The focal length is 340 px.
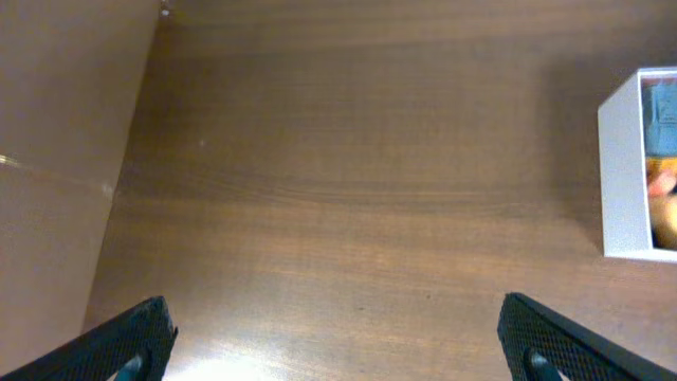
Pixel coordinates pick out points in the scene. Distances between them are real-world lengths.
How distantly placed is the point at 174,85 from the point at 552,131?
0.64 metres

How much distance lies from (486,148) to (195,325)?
1.654 ft

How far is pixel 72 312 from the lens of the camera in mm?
568

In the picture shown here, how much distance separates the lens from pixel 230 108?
0.60 meters

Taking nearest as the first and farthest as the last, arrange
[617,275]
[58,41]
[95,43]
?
[617,275], [58,41], [95,43]

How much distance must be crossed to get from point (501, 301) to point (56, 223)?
2.166 ft

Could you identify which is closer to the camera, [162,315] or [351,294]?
[162,315]

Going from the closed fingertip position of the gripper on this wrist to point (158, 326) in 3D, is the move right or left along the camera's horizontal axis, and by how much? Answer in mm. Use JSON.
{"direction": "left", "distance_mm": 46}

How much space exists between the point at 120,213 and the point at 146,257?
10.5cm

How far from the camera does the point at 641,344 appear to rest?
38.5cm

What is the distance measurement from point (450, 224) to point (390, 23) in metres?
0.34

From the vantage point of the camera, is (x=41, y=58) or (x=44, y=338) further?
(x=44, y=338)

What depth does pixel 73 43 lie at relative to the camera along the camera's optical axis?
1.736 ft

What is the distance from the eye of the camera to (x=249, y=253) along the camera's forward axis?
20.81 inches

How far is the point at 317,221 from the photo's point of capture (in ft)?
1.68

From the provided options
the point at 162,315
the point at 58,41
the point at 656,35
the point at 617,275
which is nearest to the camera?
the point at 162,315

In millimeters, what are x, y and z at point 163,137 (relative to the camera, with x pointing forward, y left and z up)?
(620, 321, 99)

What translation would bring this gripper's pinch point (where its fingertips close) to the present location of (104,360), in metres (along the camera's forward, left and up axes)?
(-0.027, 0.047, 0.000)

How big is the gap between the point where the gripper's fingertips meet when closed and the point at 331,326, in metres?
0.41

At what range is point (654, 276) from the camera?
39.7cm

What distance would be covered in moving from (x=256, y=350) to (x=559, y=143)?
50.8cm

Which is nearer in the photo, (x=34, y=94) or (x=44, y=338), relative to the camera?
(x=34, y=94)

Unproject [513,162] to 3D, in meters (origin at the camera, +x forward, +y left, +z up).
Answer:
(0.465, -0.235, 0.040)

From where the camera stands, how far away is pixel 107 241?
600mm

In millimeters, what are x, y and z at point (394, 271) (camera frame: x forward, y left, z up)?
(471, -73, -109)

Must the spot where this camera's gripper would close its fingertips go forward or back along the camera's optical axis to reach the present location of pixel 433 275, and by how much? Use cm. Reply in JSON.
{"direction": "forward", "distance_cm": 36.2}

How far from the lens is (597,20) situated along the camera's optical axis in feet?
1.58
